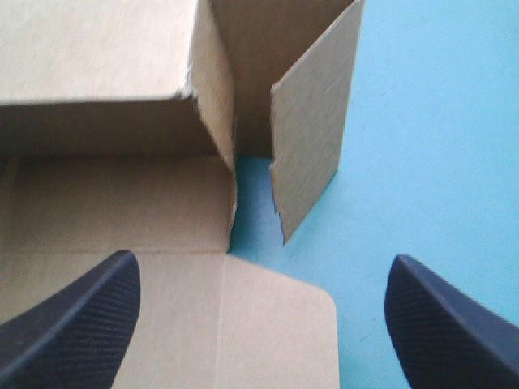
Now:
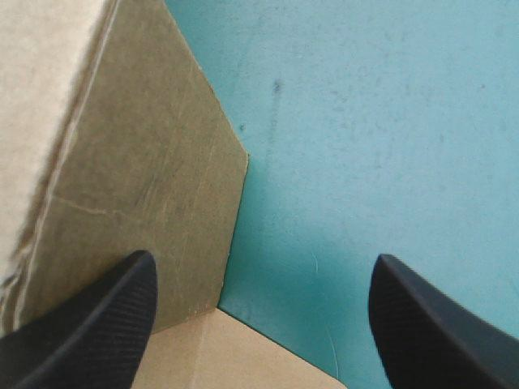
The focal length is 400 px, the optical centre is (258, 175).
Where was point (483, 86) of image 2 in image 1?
[388, 91]
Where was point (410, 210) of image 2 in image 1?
[357, 168]
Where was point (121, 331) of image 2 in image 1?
on the gripper
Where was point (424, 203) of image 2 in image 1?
[365, 162]
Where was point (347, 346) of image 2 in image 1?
[331, 258]
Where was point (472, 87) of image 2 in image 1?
[381, 92]
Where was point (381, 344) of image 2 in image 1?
on the gripper
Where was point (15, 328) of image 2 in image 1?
on the gripper
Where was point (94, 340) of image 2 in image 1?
on the gripper
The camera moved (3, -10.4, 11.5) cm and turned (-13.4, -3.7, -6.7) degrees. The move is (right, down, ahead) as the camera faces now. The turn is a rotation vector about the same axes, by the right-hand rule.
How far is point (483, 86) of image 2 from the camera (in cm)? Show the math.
In image 1: (388, 91)
Lens distortion: small
Without the rotation = (388, 91) rotated by (13.4, 3.7, 6.7) degrees = (445, 3)
Disparity in y = 3 − 86 = -83 px
Pixels from centre = 3 − 175 = -172 px
Depth = (focal length × move down − pixels from centre × move ahead) / disparity = (400 × (-10.4) − (-172) × 11.5) / (-83) = (-4160 − (-1978)) / (-83) = -2182 / (-83) = 26.3 cm
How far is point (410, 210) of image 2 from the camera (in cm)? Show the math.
In image 1: (357, 168)
Lens distortion: small
Without the rotation = (357, 168) rotated by (13.4, 3.7, 6.7) degrees = (394, 85)
Disparity in y = 85 − 210 = -125 px
Pixels from centre = 85 − 175 = -90 px
Depth = (focal length × move down − pixels from centre × move ahead) / disparity = (400 × (-10.4) − (-90) × 11.5) / (-125) = (-4160 − (-1035)) / (-125) = -3125 / (-125) = 25.0 cm
